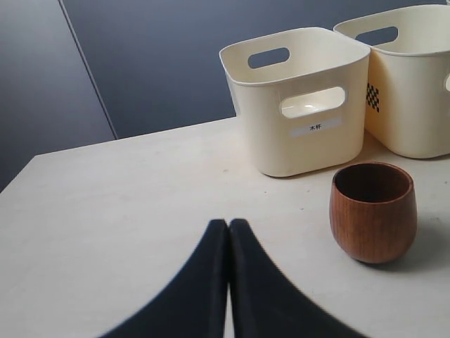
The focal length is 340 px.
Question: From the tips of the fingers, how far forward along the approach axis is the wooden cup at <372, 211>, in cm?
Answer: 17 cm

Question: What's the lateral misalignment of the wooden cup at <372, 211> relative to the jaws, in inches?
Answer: right: 5 in

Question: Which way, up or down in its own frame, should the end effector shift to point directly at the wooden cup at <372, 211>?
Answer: down

